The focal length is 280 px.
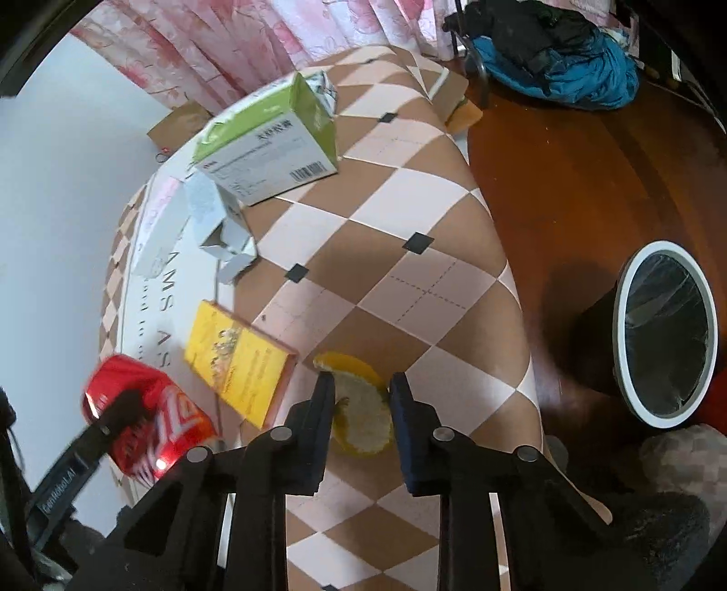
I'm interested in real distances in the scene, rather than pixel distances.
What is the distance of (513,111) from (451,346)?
0.840 m

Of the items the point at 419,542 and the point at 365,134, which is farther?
the point at 365,134

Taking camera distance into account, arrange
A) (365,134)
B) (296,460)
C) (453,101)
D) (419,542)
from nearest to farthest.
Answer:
(296,460), (419,542), (365,134), (453,101)

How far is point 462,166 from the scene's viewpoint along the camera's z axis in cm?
15.9

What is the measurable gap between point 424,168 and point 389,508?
208 millimetres

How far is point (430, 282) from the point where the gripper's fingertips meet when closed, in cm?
6.5

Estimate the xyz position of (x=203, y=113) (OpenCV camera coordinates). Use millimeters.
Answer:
(-562, -700, 704)

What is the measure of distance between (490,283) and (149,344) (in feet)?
1.041

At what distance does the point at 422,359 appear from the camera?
14.1cm

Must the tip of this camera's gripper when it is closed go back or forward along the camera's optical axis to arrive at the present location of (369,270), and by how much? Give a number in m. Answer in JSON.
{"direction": "forward", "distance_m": 0.033}

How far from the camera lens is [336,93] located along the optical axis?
0.696ft

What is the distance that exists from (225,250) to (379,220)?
0.386 ft

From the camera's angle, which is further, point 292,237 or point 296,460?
point 292,237

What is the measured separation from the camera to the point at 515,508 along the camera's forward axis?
4.6 centimetres

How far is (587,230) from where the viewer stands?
1.524 feet

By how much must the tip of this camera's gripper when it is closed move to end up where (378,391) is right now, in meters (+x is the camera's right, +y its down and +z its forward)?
(0.007, -0.001, -0.012)

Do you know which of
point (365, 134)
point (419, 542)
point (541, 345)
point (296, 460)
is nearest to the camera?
point (296, 460)

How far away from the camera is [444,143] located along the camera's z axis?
0.538ft

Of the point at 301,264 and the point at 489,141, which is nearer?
the point at 301,264

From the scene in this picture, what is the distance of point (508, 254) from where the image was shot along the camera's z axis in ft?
1.735

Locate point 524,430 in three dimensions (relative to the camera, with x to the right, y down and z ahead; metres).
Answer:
(0.083, 0.062, 0.115)

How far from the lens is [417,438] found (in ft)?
0.238

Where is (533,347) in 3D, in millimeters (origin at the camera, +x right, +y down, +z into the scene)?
(343, 75, 477)

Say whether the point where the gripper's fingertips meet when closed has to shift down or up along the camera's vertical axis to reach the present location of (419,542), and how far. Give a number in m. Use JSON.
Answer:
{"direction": "down", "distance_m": 0.097}

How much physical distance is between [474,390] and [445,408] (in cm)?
1.7

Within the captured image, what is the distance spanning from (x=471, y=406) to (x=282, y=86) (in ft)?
0.720

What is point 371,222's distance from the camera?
16.8 cm
